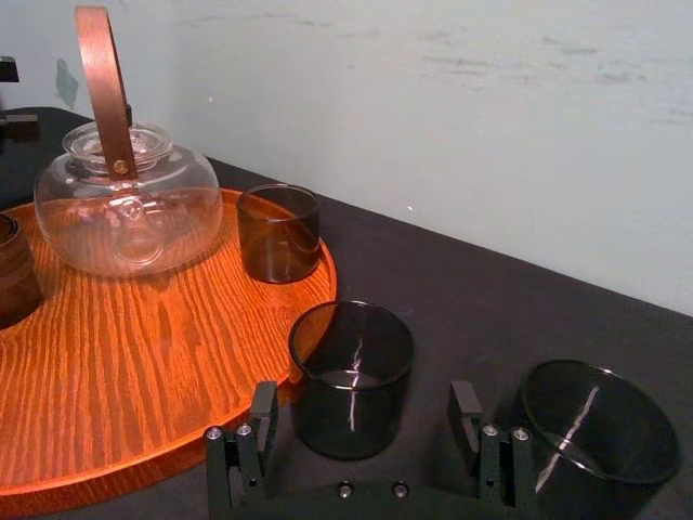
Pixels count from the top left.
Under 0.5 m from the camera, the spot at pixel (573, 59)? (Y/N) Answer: Y
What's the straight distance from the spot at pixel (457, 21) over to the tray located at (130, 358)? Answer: Straight line: 360 mm.
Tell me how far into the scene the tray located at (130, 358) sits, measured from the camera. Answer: It's 270 mm away.
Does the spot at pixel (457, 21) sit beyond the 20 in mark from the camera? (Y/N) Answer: N
